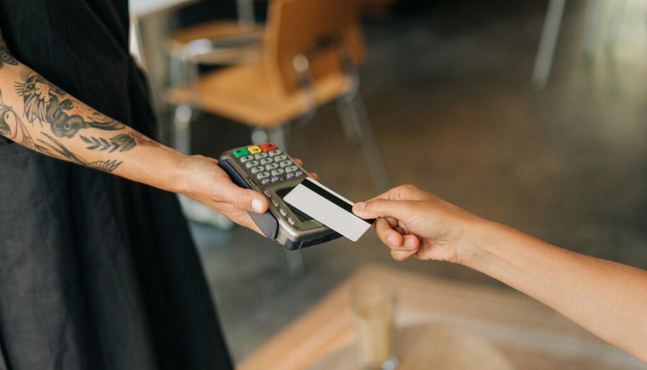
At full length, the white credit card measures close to 9 cm.
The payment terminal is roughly 8 cm across.
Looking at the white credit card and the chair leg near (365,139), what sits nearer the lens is the white credit card.
